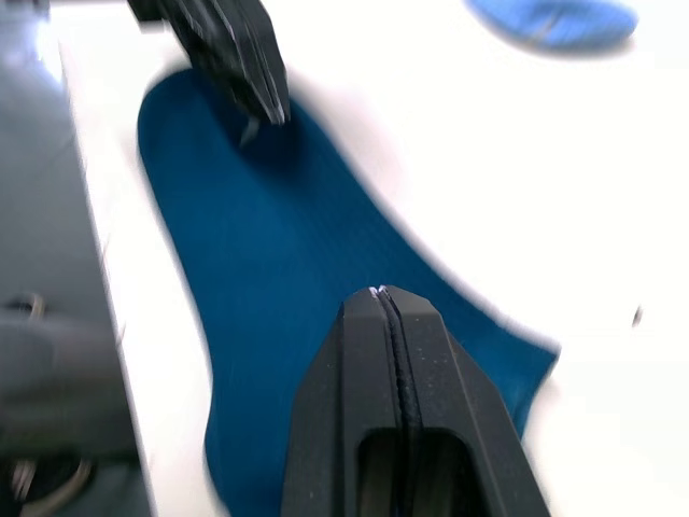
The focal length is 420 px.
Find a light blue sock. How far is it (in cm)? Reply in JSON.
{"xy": [546, 24], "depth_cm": 24.9}
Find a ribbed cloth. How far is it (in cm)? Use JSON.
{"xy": [278, 234], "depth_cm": 15.5}
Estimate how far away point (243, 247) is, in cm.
15.3
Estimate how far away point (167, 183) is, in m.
0.175
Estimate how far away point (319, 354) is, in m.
0.069
